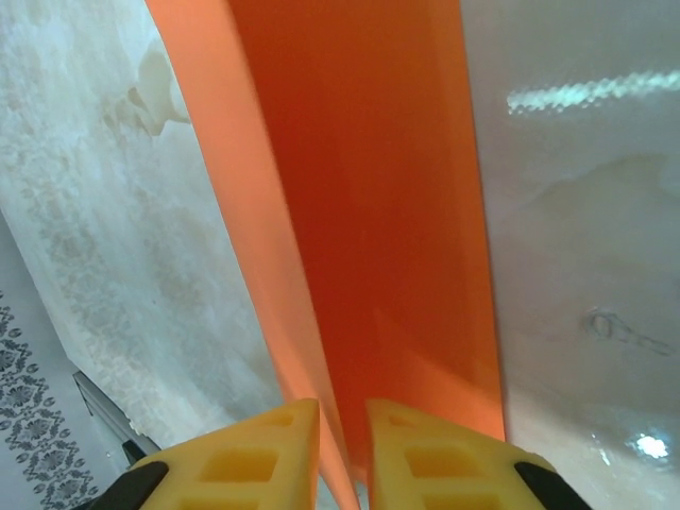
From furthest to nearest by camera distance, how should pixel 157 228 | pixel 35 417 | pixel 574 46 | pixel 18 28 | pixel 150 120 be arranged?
pixel 35 417 → pixel 18 28 → pixel 157 228 → pixel 150 120 → pixel 574 46

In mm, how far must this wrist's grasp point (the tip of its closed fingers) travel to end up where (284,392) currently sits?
76

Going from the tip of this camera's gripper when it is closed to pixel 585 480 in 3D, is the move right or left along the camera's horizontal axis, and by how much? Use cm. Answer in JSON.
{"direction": "right", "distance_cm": 5.3}

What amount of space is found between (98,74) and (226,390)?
0.519 ft

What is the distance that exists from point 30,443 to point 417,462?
74.5cm

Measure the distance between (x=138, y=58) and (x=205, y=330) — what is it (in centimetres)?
12.1

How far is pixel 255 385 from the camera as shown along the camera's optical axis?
187 mm

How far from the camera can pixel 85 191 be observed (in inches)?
9.99

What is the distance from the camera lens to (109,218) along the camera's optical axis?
241 millimetres

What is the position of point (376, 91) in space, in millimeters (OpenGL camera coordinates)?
(7, 31, -78)

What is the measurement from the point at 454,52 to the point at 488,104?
0.011 metres

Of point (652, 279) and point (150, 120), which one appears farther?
point (150, 120)

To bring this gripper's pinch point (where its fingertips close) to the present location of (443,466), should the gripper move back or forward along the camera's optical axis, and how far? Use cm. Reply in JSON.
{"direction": "back", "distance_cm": 2.3}

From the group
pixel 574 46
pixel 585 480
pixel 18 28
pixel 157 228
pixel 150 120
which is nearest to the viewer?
pixel 574 46

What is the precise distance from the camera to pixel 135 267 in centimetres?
24.0

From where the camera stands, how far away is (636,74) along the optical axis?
0.060 m

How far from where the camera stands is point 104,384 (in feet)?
1.496

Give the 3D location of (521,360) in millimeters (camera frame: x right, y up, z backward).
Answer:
(39, -22, -90)

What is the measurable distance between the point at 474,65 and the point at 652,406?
2.73 inches

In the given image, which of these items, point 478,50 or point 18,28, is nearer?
point 478,50

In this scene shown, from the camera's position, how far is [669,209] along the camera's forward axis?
6.3 centimetres

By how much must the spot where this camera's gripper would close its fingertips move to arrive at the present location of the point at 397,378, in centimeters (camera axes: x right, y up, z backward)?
(1.3, 0.8, -0.4)

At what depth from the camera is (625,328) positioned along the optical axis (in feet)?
0.240

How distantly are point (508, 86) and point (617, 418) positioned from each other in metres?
0.066

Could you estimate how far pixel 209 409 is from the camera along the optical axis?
0.241 meters

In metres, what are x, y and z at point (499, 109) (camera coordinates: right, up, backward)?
(0.028, 0.027, -0.074)

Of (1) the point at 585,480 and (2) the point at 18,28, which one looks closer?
(1) the point at 585,480
